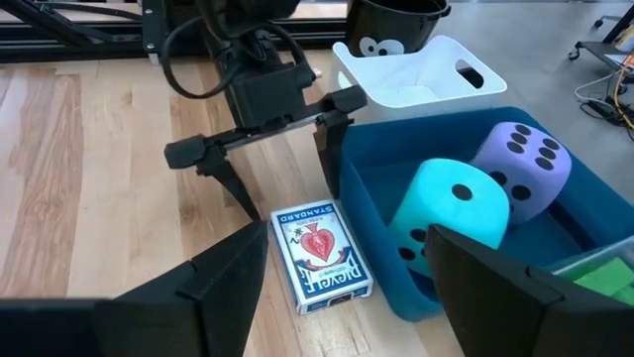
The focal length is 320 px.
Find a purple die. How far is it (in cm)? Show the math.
Position in the image: (523, 163)
Edge pixels: (496, 124), (550, 204)
Apparent span = sqrt((550 - 496)**2 + (204 - 124)**2) = 97 px
Physical span ~ 9.4 cm
Distance from the camera = focal length * physical span / apparent span = 320 * 9.4 / 97 = 31.0 cm
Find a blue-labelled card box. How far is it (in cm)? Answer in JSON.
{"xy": [321, 255], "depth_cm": 28.3}
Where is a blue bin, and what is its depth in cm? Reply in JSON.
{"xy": [404, 297], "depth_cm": 24.5}
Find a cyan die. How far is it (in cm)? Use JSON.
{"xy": [451, 214], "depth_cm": 24.9}
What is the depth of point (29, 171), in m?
0.319
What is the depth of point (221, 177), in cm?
27.7
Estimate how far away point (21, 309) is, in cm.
3.5
